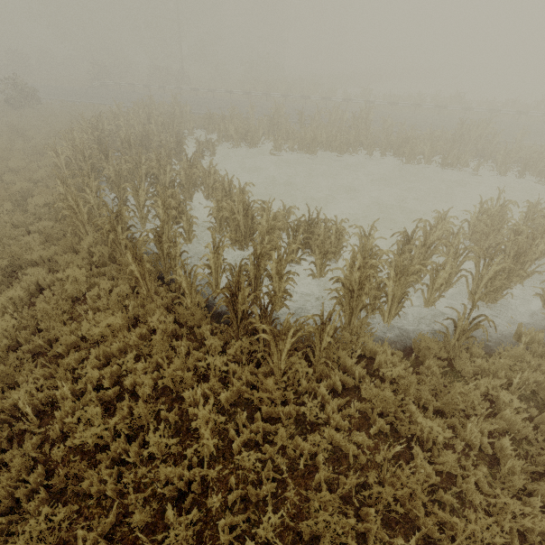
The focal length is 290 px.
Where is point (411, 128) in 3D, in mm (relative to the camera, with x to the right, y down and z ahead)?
(8139, -8404, 16606)

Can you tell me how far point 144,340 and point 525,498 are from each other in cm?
676

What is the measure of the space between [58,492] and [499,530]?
5802 mm

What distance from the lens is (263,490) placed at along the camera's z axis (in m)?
3.88

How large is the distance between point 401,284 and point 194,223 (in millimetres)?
5958

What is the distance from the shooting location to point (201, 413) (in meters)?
4.41

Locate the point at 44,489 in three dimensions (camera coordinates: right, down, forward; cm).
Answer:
(-309, 294, 401)

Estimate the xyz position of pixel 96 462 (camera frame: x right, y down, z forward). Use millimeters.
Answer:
(-2623, 2839, 4401)

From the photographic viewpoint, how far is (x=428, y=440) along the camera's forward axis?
4.53 m

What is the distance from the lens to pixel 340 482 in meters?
4.10

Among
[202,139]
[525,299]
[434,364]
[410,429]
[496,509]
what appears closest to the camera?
[496,509]

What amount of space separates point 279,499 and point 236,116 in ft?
65.3

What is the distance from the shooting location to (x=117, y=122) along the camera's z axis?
52.2ft

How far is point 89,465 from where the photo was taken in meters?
4.38

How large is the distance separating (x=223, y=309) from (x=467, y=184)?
15.0m

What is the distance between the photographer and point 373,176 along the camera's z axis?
15.6 m

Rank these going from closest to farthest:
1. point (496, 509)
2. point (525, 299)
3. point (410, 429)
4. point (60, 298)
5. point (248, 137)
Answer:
1. point (496, 509)
2. point (410, 429)
3. point (60, 298)
4. point (525, 299)
5. point (248, 137)

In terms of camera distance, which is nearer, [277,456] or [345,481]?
[345,481]

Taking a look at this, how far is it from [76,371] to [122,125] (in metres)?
15.7

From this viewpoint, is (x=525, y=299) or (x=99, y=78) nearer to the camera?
(x=525, y=299)
